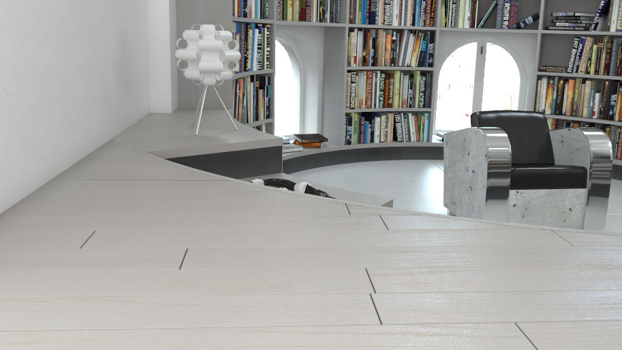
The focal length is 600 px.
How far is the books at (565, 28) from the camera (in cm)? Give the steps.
Edges: (546, 28), (589, 28)
True span ≈ 40.1 cm
Apparent span = 589 - 546 = 43 px
Depth = focal length * true span / apparent span = 600 * 40.1 / 43 = 559.5 cm
